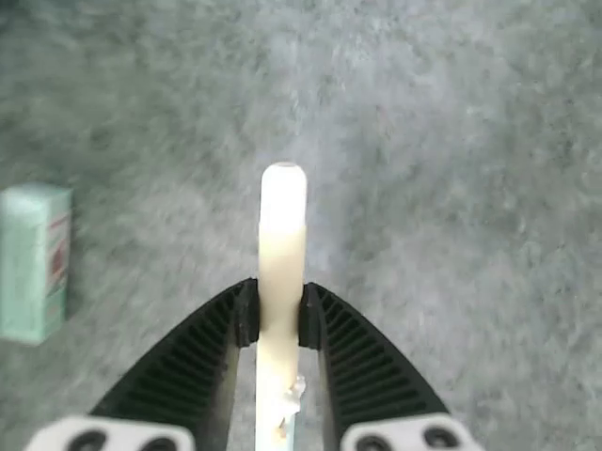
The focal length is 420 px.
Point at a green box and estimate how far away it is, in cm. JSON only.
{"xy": [37, 262], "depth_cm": 15.3}
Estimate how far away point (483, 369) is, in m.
0.188
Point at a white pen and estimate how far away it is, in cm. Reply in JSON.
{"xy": [283, 240], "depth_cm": 11.2}
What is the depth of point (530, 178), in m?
0.163
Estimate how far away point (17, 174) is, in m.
0.157
